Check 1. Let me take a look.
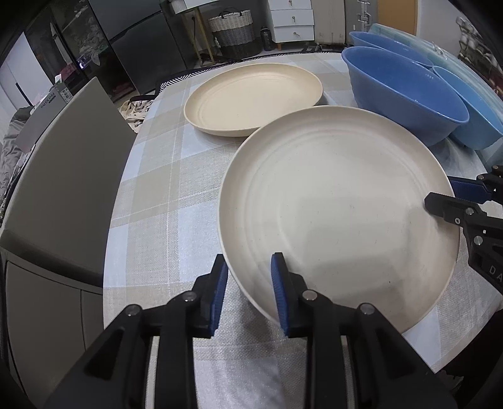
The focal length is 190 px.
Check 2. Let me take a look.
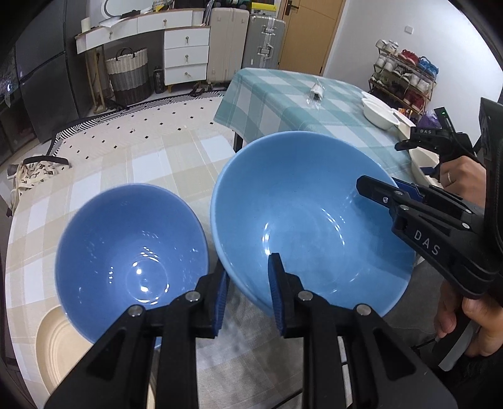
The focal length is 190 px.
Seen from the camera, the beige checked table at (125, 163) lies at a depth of 0.321 meters.
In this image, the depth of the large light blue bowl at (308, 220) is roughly 0.195 meters.
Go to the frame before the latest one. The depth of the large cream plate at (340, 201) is 0.148 meters.
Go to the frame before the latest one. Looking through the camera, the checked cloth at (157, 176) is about 0.223 meters away.
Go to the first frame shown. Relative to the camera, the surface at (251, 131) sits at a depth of 0.193 meters.
